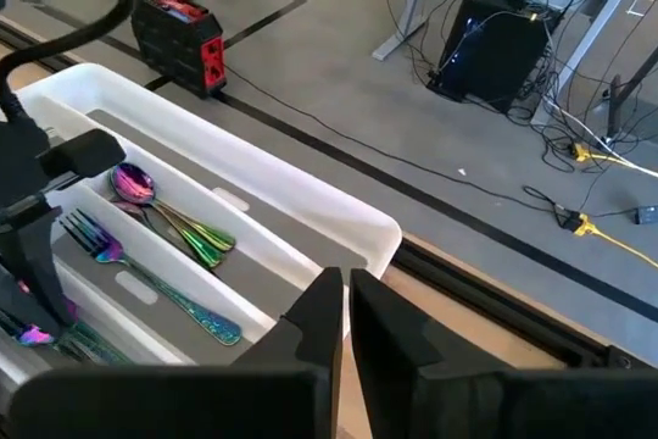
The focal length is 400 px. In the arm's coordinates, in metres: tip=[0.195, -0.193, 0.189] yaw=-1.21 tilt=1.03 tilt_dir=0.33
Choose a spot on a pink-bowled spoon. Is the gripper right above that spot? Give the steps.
Pink-bowled spoon: at (135, 184)
Where the gripper would land: (307, 430)
Gap right in the image ≈ -0.160 m
Gap up in the image ≈ 0.194 m
Image right, in the arm's axes = (cos(yaw), sin(yaw)) = (cos(-1.21), sin(-1.21)) = (0.353, -0.936)
Image up, in the arm's axes = (-sin(yaw), cos(yaw)) = (0.936, 0.353)
Move = gap right × image right + gap up × image up = -0.160 × (0.353, -0.936) + 0.194 × (0.936, 0.353) = (0.125, 0.218) m
New position = tip + move = (0.195, -0.193) + (0.125, 0.218) = (0.320, 0.025) m
Length of the move = √(0.125² + 0.218²) = 0.251 m
Lined up (within 0.02 m)? 0.251 ≥ 0.02, so no
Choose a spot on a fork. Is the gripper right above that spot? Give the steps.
Fork: at (105, 249)
Where the gripper would land: (307, 430)
Gap right in the image ≈ -0.170 m
Gap up in the image ≈ 0.129 m
Image right, in the arm's axes = (cos(yaw), sin(yaw)) = (cos(-1.21), sin(-1.21)) = (0.353, -0.936)
Image up, in the arm's axes = (-sin(yaw), cos(yaw)) = (0.936, 0.353)
Move = gap right × image right + gap up × image up = -0.170 × (0.353, -0.936) + 0.129 × (0.936, 0.353) = (0.061, 0.205) m
New position = tip + move = (0.195, -0.193) + (0.061, 0.205) = (0.256, 0.012) m
Length of the move = √(0.061² + 0.205²) = 0.214 m
Lined up (within 0.02 m)? 0.214 ≥ 0.02, so no
